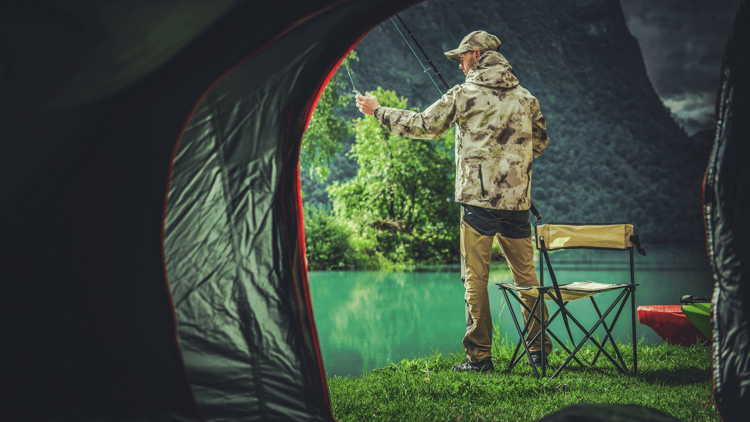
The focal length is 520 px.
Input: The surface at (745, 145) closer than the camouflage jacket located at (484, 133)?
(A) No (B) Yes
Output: (B)
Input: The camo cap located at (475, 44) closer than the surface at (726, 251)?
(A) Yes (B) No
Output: (B)
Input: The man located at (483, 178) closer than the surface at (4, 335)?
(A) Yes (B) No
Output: (B)
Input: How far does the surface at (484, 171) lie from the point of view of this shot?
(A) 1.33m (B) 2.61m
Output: (B)
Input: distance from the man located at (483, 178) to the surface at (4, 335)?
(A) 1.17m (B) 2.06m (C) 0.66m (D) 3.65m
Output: (B)
